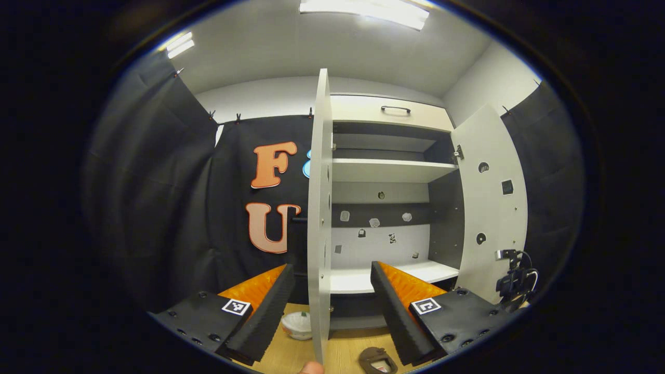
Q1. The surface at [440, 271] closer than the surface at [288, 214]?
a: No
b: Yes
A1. b

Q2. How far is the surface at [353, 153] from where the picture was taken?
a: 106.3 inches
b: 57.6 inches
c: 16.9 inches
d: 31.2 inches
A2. d

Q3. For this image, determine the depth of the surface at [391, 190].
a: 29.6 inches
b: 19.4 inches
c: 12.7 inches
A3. a

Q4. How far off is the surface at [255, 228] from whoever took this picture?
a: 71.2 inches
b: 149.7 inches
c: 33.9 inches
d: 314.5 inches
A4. c

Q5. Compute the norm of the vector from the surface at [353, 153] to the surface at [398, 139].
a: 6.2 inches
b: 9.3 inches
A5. b

